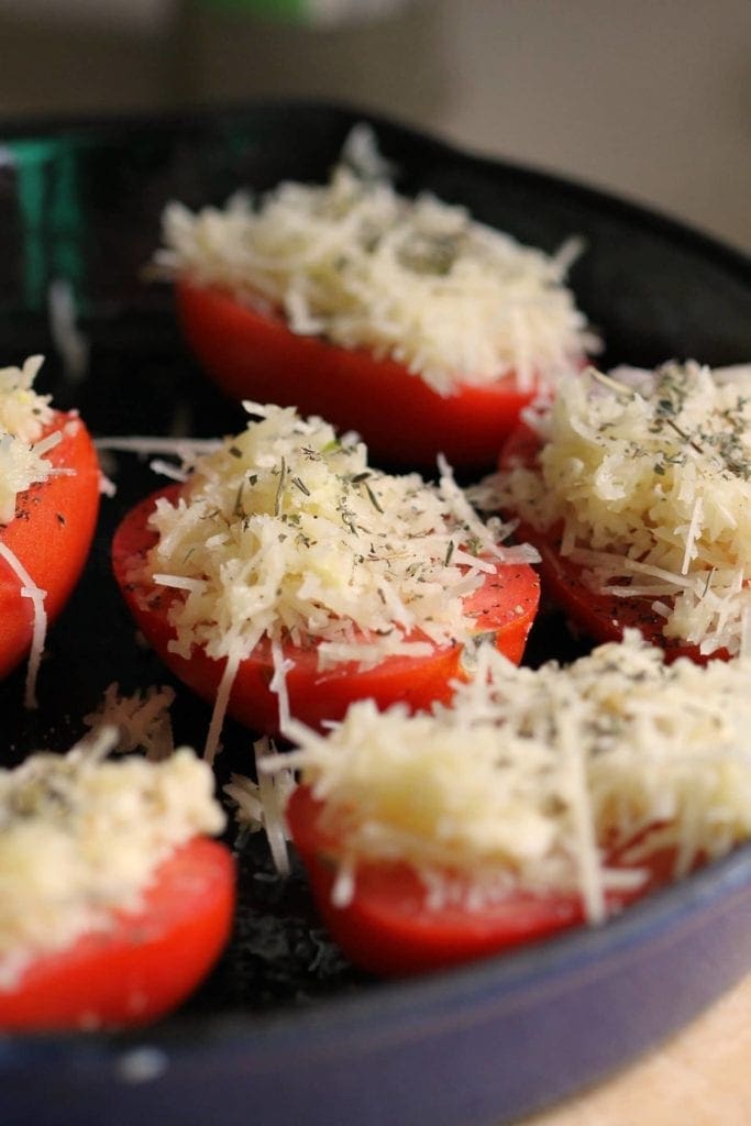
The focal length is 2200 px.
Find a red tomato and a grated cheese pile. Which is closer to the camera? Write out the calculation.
Red tomato: at (306, 677), depth ≈ 28.3 cm
Grated cheese pile: at (387, 275), depth ≈ 35.0 cm
Compare the depths: 28.3 < 35.0
Closer: red tomato
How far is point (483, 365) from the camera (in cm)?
34.8
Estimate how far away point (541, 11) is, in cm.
51.0
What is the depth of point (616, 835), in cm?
25.7
